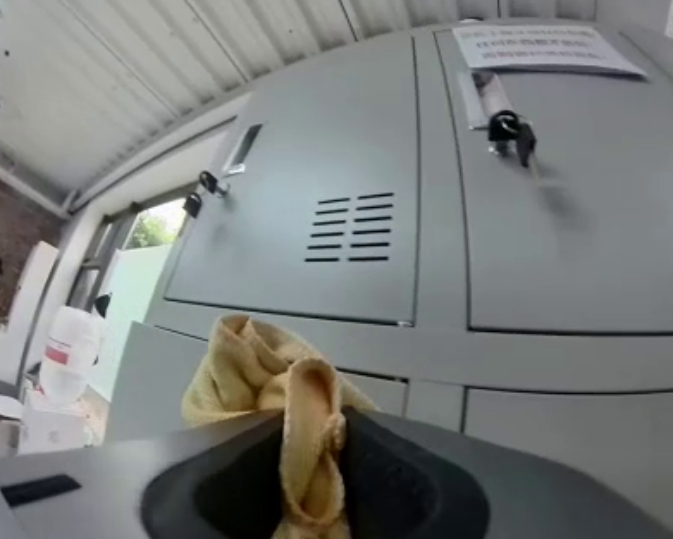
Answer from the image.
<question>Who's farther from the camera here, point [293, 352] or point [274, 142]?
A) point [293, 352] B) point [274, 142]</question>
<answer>B)</answer>
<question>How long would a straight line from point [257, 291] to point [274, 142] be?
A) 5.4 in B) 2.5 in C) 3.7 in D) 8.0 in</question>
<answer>D)</answer>
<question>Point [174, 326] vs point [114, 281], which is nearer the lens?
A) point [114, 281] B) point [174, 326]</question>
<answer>B)</answer>
